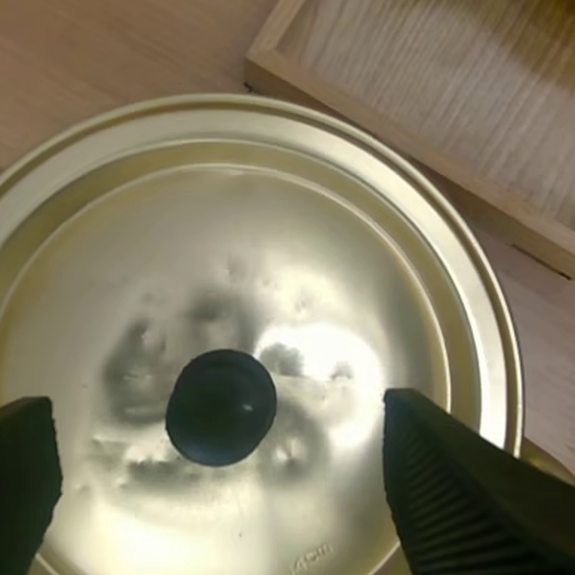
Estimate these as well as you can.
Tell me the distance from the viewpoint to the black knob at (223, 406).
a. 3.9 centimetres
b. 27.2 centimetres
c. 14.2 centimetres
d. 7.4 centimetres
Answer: c
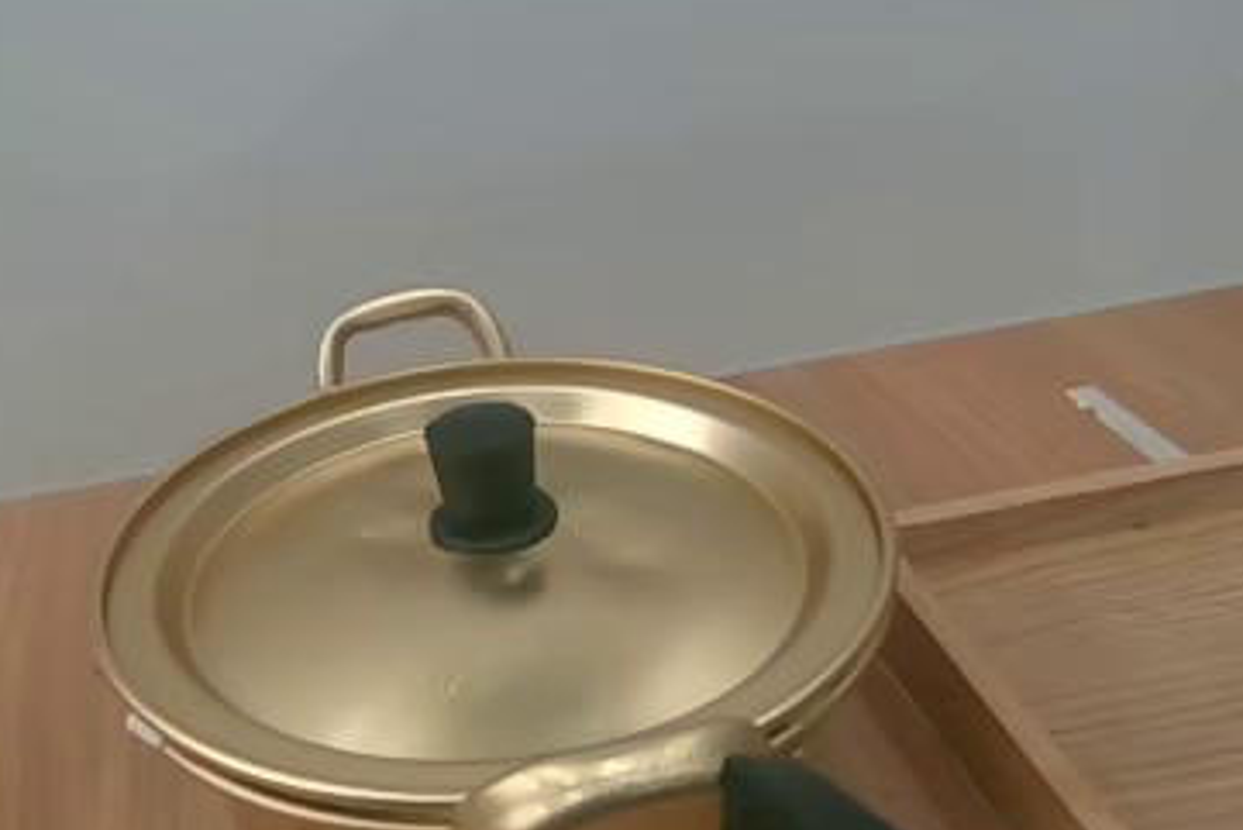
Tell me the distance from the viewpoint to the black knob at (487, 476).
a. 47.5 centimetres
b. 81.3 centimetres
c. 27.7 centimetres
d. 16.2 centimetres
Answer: c
